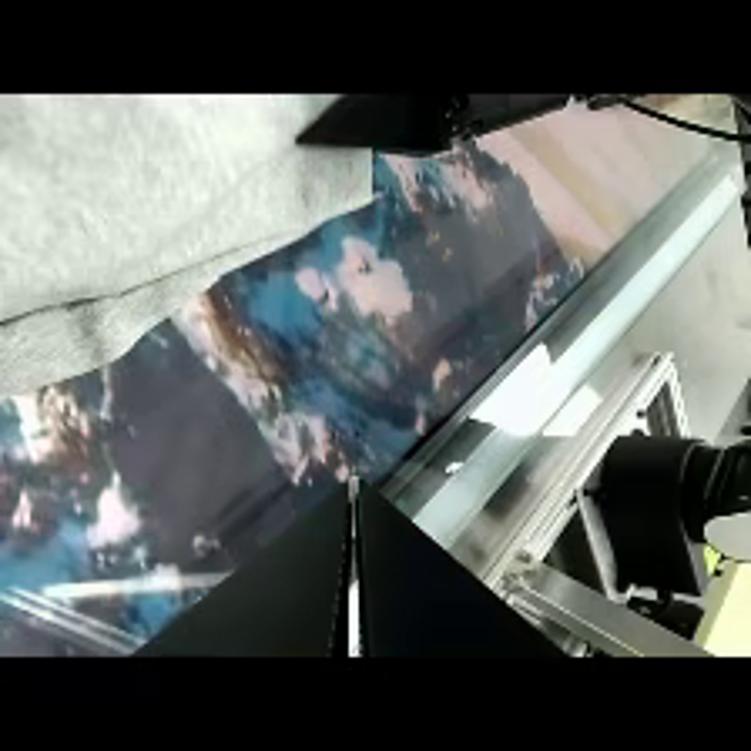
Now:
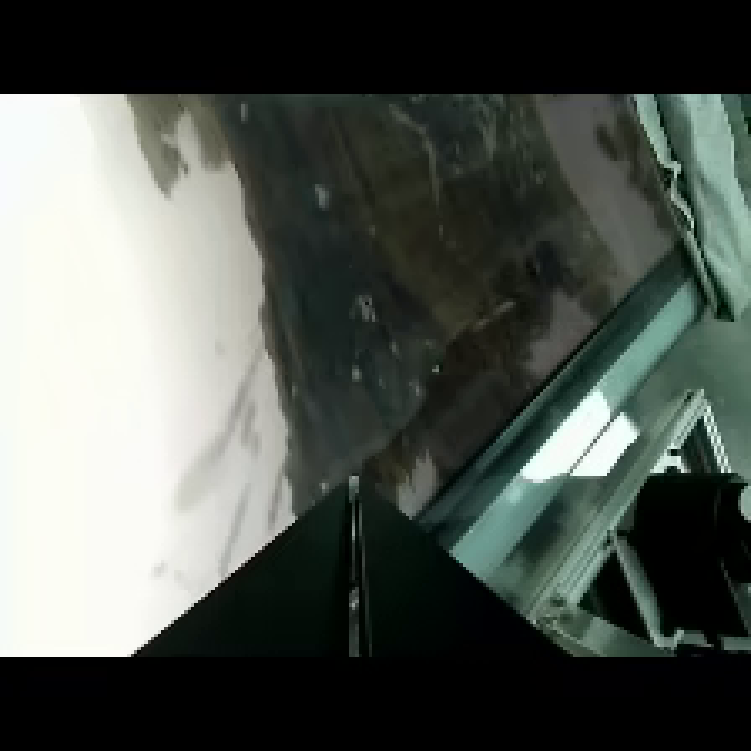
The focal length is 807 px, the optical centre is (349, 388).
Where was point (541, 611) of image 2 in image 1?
[508, 568]
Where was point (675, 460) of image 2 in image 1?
[641, 423]
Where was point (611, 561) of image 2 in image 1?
[575, 519]
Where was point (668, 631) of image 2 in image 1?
[622, 586]
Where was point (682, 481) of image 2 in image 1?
[647, 442]
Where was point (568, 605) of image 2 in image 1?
[533, 561]
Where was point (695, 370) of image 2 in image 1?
[663, 333]
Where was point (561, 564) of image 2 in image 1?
[527, 521]
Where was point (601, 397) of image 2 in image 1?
[574, 357]
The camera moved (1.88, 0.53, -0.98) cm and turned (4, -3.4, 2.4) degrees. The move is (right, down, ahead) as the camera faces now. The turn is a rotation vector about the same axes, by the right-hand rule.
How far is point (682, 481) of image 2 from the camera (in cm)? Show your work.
In image 1: (647, 442)
Lens distortion: small
Corrected for the turn = (647, 442) rotated by (-4, 3.4, -2.4) degrees = (708, 487)
Parallax in x = 708 - 682 = 26 px
Pixels from centre = 708 - 349 = 359 px
Depth = (focal length × move right - pixels from centre × move ahead) / parallax = (807 × 1.88 - 359 × (-0.98)) / 26 = (1517.16 - (-351.82)) / 26 = 1868.98 / 26 = 71.9 cm
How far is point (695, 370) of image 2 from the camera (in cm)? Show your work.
In image 1: (663, 333)
Lens distortion: small
Corrected for the turn = (663, 333) rotated by (-4, 3.4, -2.4) degrees = (717, 374)
Parallax in x = 717 - 695 = 22 px
Pixels from centre = 717 - 349 = 368 px
Depth = (focal length × move right - pixels from centre × move ahead) / parallax = (807 × 1.88 - 368 × (-0.98)) / 22 = (1517.16 - (-360.64)) / 22 = 1877.8 / 22 = 85.4 cm
